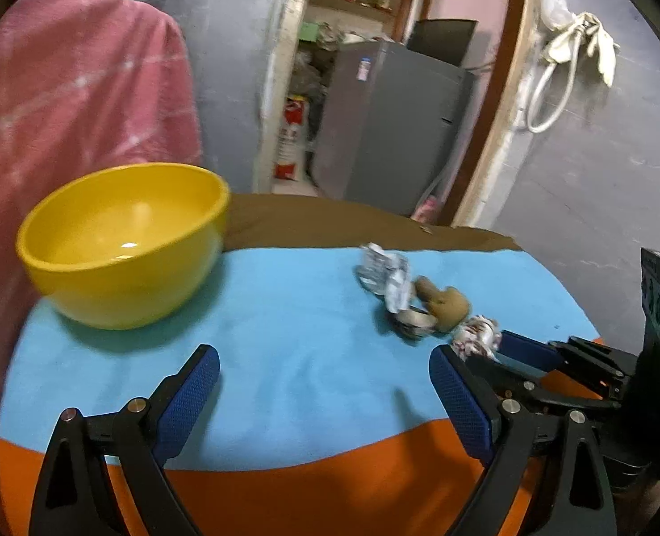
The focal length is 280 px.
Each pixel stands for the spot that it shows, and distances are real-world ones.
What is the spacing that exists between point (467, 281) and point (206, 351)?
0.219 meters

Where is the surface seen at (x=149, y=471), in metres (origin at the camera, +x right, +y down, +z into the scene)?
(-0.041, 0.047, 0.039)

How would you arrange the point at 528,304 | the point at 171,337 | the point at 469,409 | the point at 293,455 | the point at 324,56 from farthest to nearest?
the point at 324,56
the point at 528,304
the point at 171,337
the point at 293,455
the point at 469,409

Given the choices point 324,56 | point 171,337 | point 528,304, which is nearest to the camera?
point 171,337

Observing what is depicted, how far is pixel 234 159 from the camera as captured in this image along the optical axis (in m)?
0.584

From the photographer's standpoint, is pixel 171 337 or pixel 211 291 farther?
pixel 211 291

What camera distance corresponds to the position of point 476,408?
0.223ft

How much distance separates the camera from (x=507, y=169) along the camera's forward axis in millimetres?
757

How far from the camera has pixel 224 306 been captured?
15.7 centimetres

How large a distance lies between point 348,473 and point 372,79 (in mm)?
1083

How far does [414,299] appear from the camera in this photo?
0.665ft

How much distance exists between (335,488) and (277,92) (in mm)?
655

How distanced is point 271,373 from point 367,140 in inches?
40.79

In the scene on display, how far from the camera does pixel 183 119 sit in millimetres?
388

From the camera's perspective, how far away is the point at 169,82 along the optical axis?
1.004ft

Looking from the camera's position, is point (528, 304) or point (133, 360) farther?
point (528, 304)

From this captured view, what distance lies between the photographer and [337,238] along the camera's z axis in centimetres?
23.0

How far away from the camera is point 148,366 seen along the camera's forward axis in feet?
0.370

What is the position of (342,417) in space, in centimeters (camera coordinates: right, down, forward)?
(0.7, 7.2, 11.8)

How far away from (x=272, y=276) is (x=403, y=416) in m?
0.122

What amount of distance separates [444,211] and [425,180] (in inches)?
10.53

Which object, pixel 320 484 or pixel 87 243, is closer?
pixel 320 484

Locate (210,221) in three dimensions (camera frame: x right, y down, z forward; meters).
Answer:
(-0.056, -0.022, 0.120)
